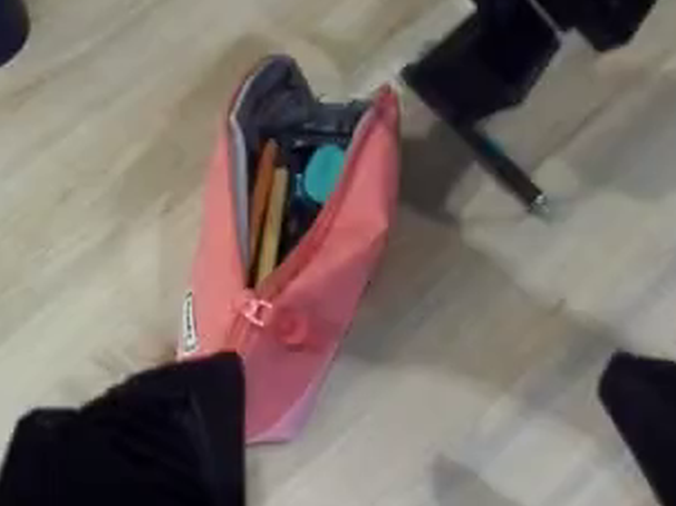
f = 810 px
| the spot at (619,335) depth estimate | 52.4 cm |
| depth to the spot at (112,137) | 54.7 cm |
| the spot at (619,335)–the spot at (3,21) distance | 44.8 cm |
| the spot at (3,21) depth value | 53.7 cm |
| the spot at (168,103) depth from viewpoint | 56.0 cm |
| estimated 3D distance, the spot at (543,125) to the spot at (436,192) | 8.9 cm |
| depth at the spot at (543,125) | 57.5 cm |
